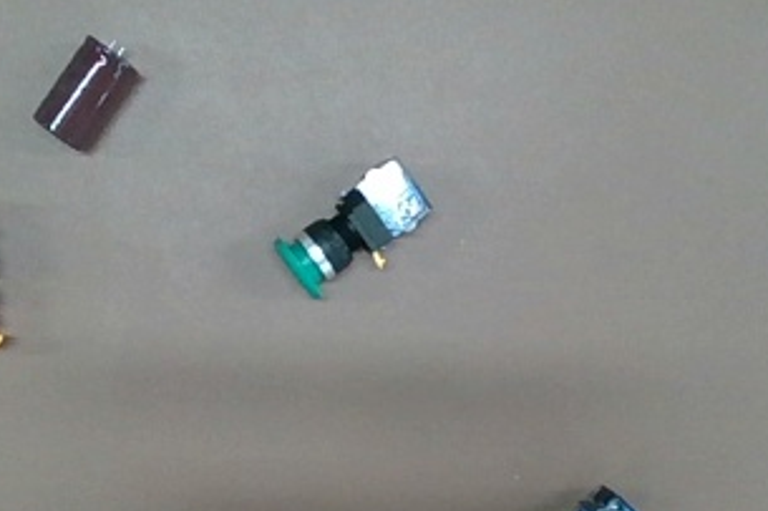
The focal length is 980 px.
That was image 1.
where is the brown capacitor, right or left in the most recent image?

left

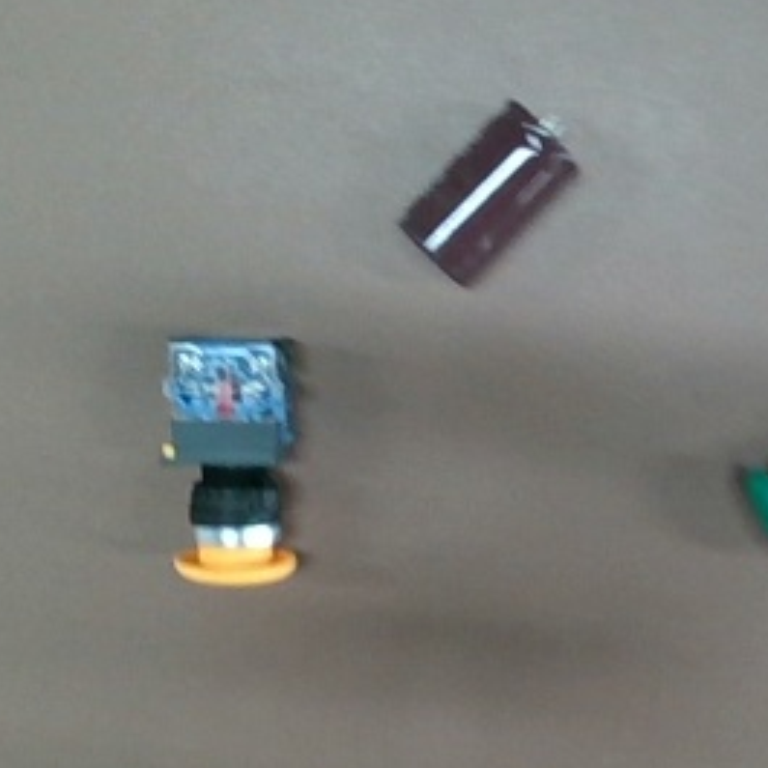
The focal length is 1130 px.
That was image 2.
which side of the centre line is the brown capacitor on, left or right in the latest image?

right

